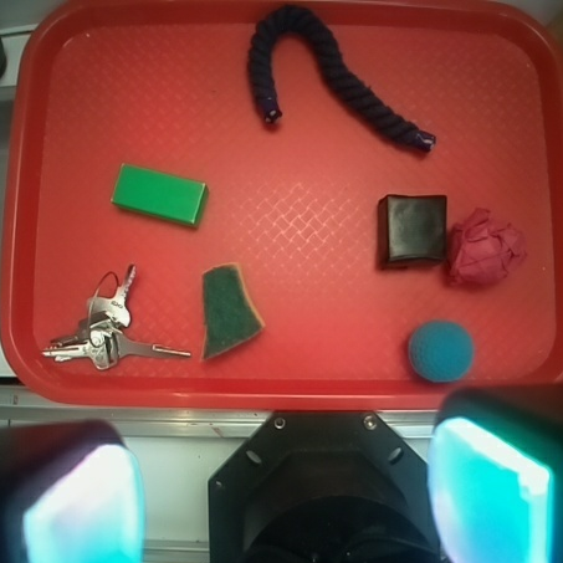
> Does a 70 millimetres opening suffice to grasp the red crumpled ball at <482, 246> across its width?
Yes.
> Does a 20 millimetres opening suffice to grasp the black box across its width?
No.
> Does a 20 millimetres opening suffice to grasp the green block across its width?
No.
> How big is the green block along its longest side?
68 millimetres.
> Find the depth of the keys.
290 millimetres.
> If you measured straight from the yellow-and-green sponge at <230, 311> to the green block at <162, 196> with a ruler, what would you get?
103 millimetres.
